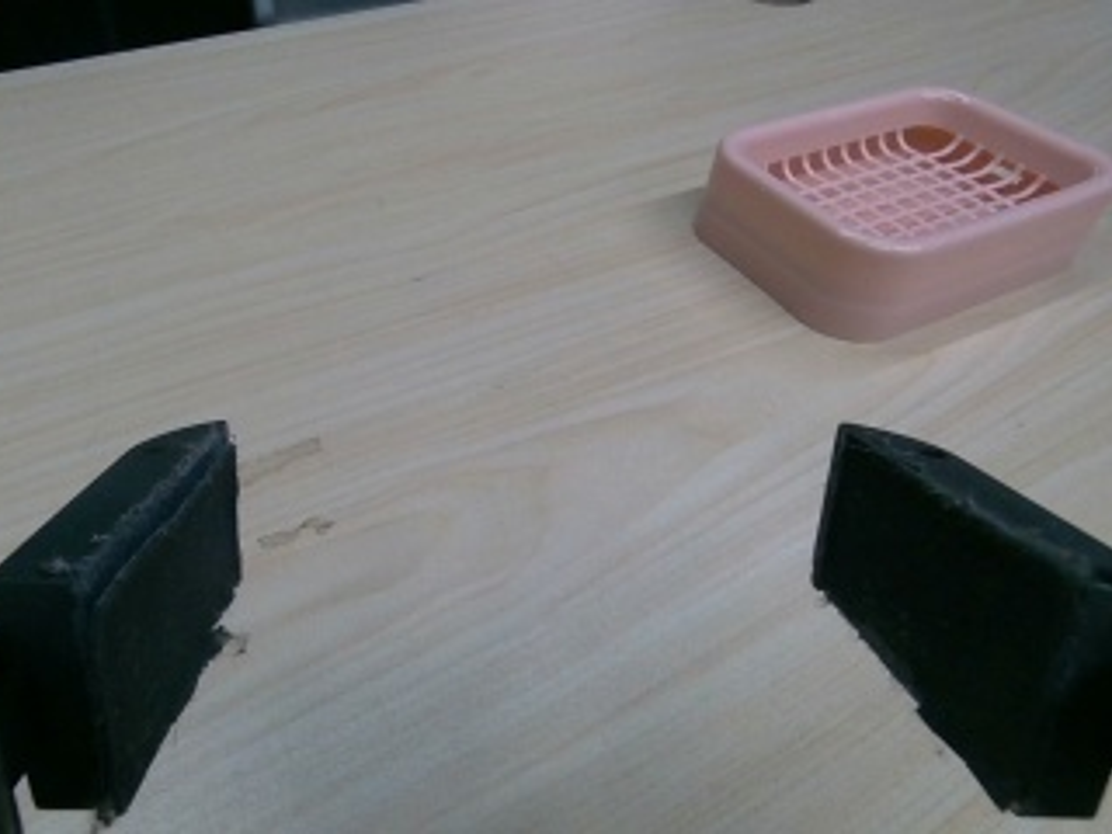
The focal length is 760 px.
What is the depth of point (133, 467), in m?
0.079
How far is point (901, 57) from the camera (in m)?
0.398
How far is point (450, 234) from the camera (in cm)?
28.3
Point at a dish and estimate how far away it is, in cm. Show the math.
Position in the image: (912, 210)
Opposite edges: (723, 257), (1111, 160)
Span in pixels = sqrt((1111 - 723)^2 + (257 - 160)^2) = 400 px
Real span: about 13.2 cm
Distance = focal length * real span / span in pixels = 760 * 13.2 / 400 = 25.1 cm
